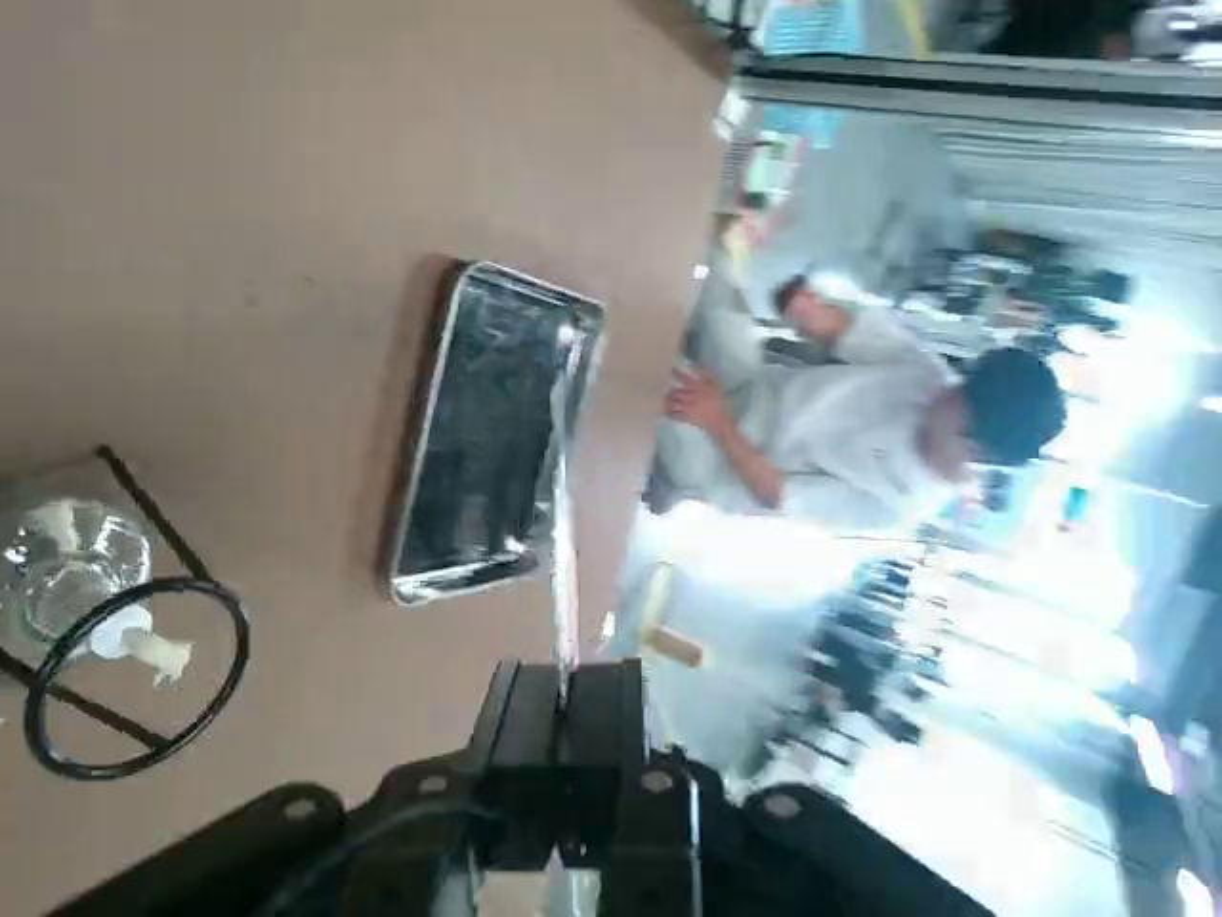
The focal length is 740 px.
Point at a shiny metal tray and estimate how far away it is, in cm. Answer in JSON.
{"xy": [520, 339], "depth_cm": 60.9}
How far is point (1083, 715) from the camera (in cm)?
525.1
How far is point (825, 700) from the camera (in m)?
5.704
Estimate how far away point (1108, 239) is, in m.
5.108
